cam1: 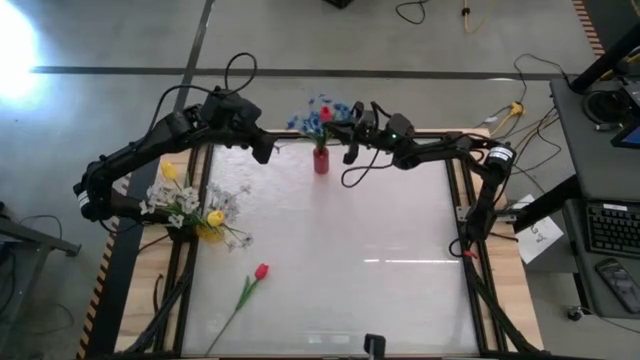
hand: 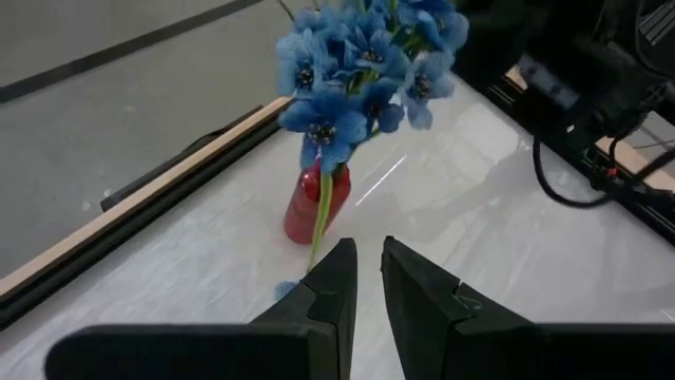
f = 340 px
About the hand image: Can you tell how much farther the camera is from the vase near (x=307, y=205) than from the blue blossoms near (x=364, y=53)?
~171 millimetres.

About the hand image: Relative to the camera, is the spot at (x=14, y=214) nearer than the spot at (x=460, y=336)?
No.

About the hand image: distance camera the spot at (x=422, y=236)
~462 millimetres.

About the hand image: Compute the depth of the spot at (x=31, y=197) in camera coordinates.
~1102 millimetres.

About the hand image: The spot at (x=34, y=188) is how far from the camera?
~1116 millimetres.

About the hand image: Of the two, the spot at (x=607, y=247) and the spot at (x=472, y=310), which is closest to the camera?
The spot at (x=472, y=310).

